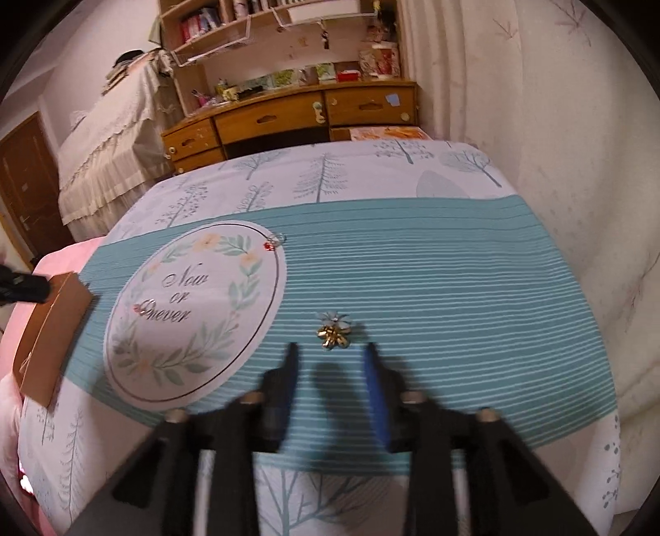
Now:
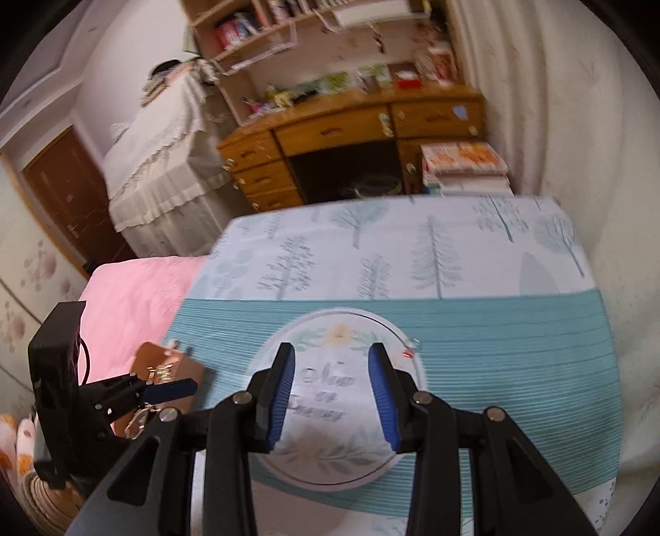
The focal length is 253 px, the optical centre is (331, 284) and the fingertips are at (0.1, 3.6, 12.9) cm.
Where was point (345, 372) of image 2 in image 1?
[202, 272]
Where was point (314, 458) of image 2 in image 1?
[151, 367]
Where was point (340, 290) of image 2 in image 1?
[221, 210]
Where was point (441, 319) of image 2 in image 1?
[314, 217]
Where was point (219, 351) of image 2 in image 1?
[108, 279]
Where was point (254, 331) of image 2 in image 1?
[140, 255]
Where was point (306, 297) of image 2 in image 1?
[190, 220]
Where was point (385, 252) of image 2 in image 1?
[273, 179]
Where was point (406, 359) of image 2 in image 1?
[267, 252]
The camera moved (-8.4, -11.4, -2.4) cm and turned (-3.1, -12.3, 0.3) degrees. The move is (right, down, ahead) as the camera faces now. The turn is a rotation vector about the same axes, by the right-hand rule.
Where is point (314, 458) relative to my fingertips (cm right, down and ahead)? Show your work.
In image 1: (151, 367)
Lens distortion: too large to triangulate
Estimated depth ≈ 20.2 cm
Right of the camera ≈ -1.6 cm
Down from the camera ≈ 16.8 cm
Offset = (right, down, depth) − fingertips = (-1.6, 16.8, 20.2) − (0.1, 3.6, 12.9) = (-1.7, 13.2, 7.3) cm
Would the fingertips close on that exact spot? no
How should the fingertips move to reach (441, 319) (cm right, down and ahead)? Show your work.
In image 1: (314, 217)
Lens distortion: small
Without the rotation = (314, 217) rotated by (3.1, 12.3, -0.3) degrees = (368, 201)
Shift in y = 201 − 319 = -118 px
Pixels from centre = 201 − 284 = -83 px
Depth = (focal length × move down − pixels from centre × move ahead) ÷ shift = (253 × (-11.4) − (-83) × (-2.4)) ÷ (-118) = (-2884.2 − 199.2) ÷ (-118) = -3083.4 ÷ (-118) = 26.1 cm
Right of the camera ≈ 12.3 cm
Down from the camera ≈ 3.9 cm
Offset = (right, down, depth) − fingertips = (12.3, 3.9, 26.1) − (0.1, 3.6, 12.9) = (12.2, 0.3, 13.2) cm
Would the fingertips close on that exact spot? no
